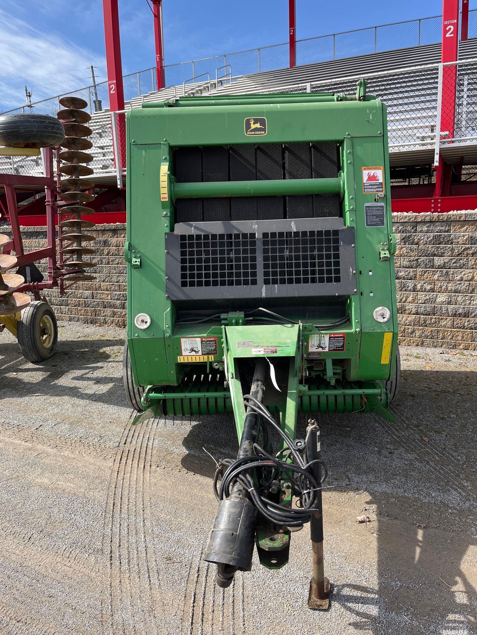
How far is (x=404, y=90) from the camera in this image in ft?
44.5

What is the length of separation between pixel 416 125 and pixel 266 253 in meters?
8.71

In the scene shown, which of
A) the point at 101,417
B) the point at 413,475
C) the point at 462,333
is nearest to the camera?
the point at 413,475

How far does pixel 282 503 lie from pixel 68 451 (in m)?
3.03

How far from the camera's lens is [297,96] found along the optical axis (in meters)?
4.51

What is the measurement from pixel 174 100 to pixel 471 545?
410 centimetres

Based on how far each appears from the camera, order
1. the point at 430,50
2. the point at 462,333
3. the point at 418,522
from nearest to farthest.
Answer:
the point at 418,522 → the point at 462,333 → the point at 430,50

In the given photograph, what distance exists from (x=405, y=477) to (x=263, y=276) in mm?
2006

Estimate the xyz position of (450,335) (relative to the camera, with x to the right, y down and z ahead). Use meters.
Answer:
(3.22, 0.27, 7.59)

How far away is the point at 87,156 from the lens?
844cm

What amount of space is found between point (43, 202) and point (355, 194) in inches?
487

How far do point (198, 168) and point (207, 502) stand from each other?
2.75 m

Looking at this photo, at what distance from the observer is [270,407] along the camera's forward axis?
11.4 ft

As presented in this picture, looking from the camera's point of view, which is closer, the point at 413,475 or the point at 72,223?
the point at 413,475

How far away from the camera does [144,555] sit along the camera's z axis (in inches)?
127

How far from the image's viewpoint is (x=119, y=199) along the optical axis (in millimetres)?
13719

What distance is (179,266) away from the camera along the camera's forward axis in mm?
4070

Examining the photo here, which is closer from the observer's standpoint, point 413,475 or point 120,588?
point 120,588

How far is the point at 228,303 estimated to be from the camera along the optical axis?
425cm

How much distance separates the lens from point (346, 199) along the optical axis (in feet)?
13.2

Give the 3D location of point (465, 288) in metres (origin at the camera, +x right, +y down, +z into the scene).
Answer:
(3.37, -0.43, 7.42)

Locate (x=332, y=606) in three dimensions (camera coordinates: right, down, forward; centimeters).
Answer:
(52, 159, 275)

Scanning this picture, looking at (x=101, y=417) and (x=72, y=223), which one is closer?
(x=101, y=417)
